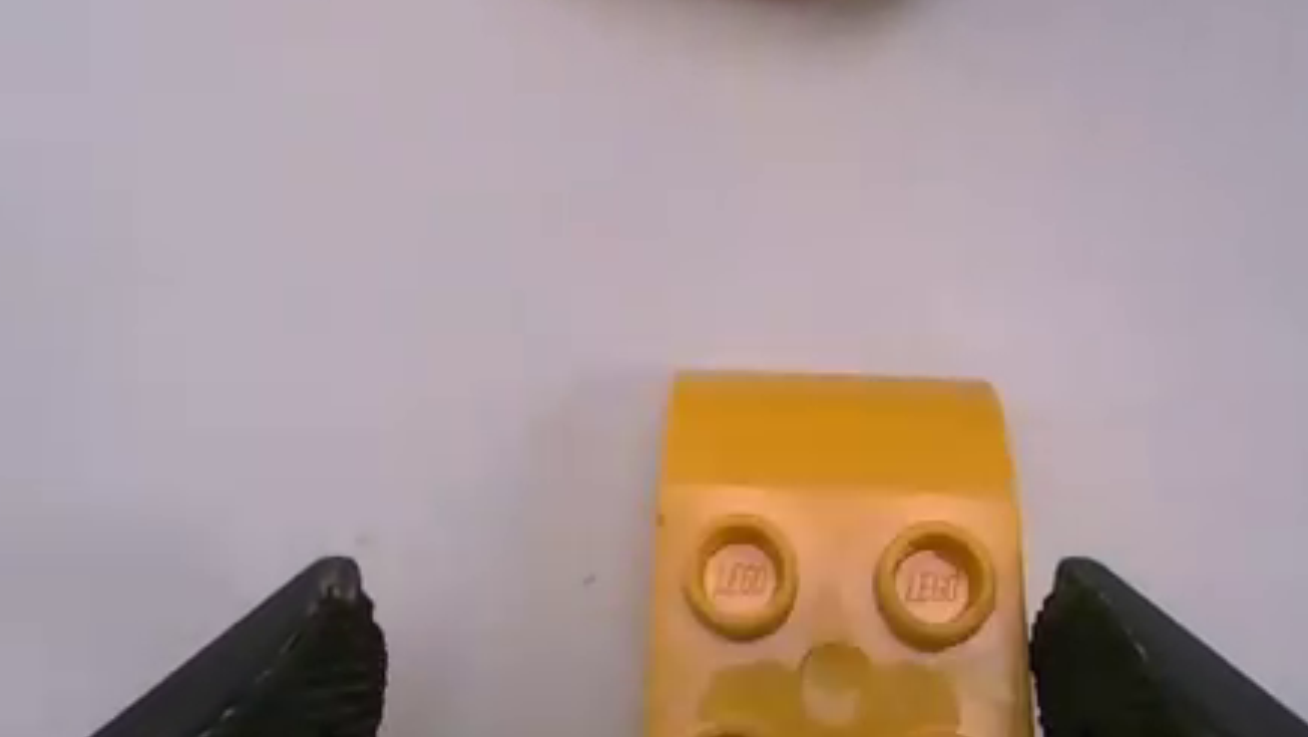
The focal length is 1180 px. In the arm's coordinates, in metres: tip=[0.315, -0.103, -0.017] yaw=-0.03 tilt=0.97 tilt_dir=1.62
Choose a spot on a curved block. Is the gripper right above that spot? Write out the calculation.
Curved block: pixel (834, 681)
Going straight down, the gripper lands at: (701, 629)
Offset right in the image ≈ 0.010 m
Offset up in the image ≈ -0.004 m
Image right, in the arm's axes = (cos(yaw), sin(yaw)) = (cos(-0.03), sin(-0.03)) = (1.000, -0.030)
Image up, in the arm's axes = (-sin(yaw), cos(yaw)) = (0.030, 1.000)
Move = offset right * image right + offset up * image up = 0.010 * (1.000, -0.030) + (-0.004) * (0.030, 1.000) = (0.010, -0.004) m
Target = tip + move = (0.315, -0.103) + (0.010, -0.004) = (0.325, -0.107) m
Distance to move = sqrt(0.010^2 + (-0.004)^2) = 0.011 m
Lined up (within 0.02 m)? 0.011 < 0.02, so yes
